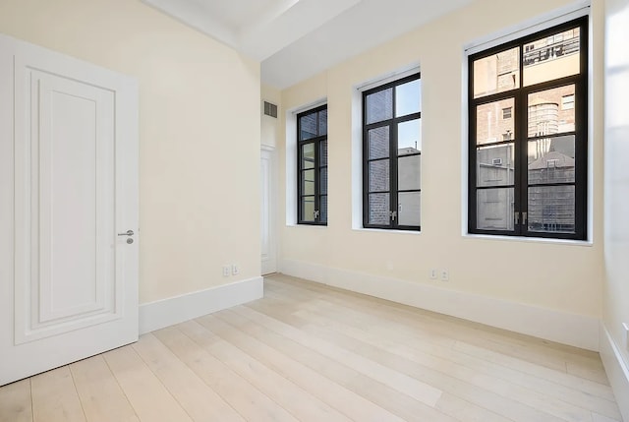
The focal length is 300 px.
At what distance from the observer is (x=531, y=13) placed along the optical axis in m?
2.65

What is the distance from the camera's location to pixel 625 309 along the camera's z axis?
1645mm

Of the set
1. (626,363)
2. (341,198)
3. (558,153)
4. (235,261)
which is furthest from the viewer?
(341,198)

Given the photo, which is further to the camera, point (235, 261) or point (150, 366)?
point (235, 261)

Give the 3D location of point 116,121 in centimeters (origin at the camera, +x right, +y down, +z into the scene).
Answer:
(-162, -73, 242)

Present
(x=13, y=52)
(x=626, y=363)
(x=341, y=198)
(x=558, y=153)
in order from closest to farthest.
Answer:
(x=626, y=363) → (x=13, y=52) → (x=558, y=153) → (x=341, y=198)

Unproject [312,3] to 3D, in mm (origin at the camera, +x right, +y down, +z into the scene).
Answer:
(-22, -1847, 2633)

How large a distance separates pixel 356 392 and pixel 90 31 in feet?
11.1

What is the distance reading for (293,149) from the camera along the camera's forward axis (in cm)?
524

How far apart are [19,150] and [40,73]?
0.57m

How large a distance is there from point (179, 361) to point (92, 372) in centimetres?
56

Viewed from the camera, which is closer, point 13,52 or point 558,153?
point 13,52

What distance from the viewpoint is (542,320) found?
2.58 meters

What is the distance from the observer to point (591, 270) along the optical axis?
2.39 meters

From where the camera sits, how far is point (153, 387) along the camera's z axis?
1882 millimetres

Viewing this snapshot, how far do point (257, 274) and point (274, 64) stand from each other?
2985 millimetres

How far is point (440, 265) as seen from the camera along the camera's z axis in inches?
127

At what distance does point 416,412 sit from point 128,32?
11.9 feet

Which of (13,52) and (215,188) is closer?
(13,52)

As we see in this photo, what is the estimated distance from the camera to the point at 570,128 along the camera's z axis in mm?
2625

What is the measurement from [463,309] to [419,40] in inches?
118

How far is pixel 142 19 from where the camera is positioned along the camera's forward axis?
2.73 meters

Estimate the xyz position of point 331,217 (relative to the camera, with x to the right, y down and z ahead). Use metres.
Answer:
(0.26, 0.10, 4.39)
